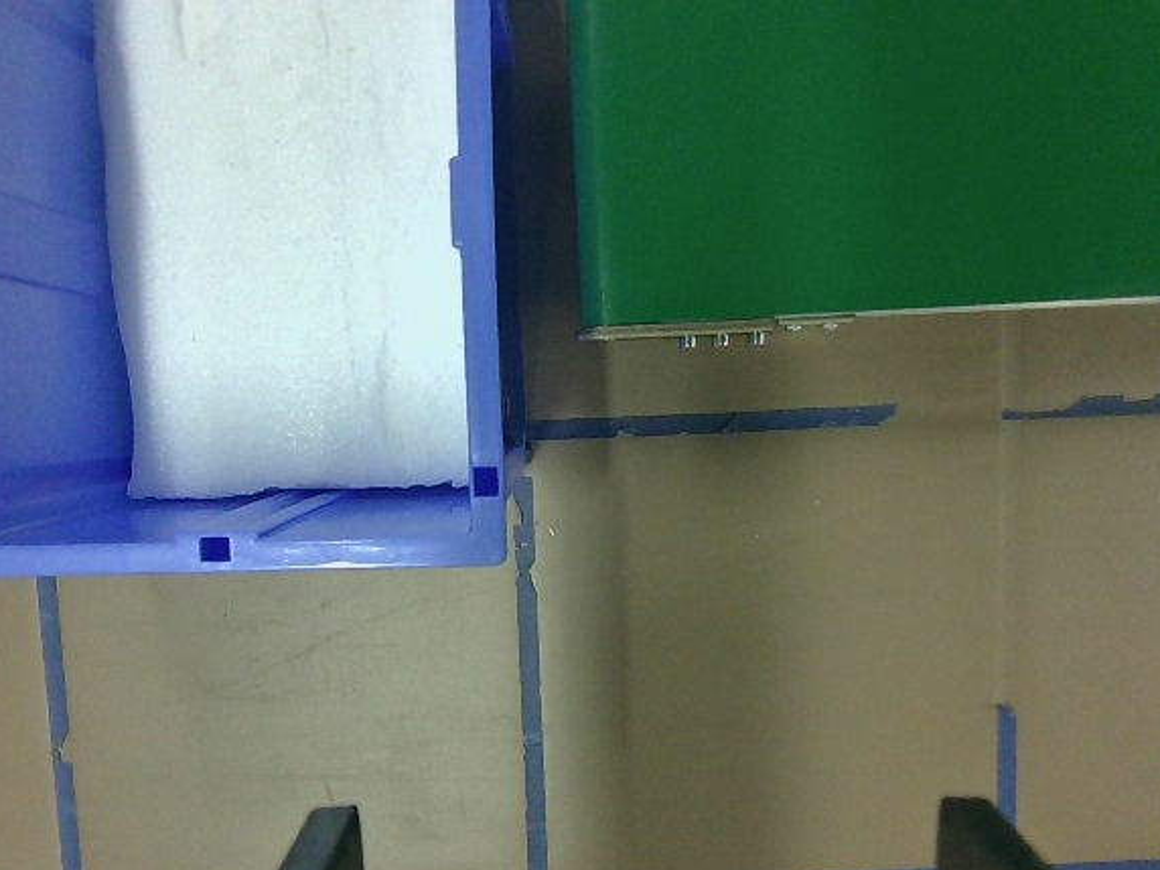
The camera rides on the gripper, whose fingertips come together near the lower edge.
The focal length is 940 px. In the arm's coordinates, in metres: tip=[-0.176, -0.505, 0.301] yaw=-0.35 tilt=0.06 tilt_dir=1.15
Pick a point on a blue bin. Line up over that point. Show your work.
Blue bin: at (17, 315)
Going straight down, the gripper lands at: (596, 574)
Error right in the image ≈ -0.224 m
Error up in the image ≈ 0.120 m
Image right, in the arm's axes = (cos(yaw), sin(yaw)) = (cos(-0.35), sin(-0.35)) = (0.939, -0.343)
Image up, in the arm's axes = (-sin(yaw), cos(yaw)) = (0.343, 0.939)
Move = error right * image right + error up * image up = -0.224 * (0.939, -0.343) + 0.120 * (0.343, 0.939) = (-0.169, 0.190) m
Target = tip + move = (-0.176, -0.505) + (-0.169, 0.190) = (-0.345, -0.315) m
Distance to move = sqrt((-0.169)^2 + 0.190^2) = 0.254 m
Lined up already (within 0.02 m)? 0.254 >= 0.02, so no
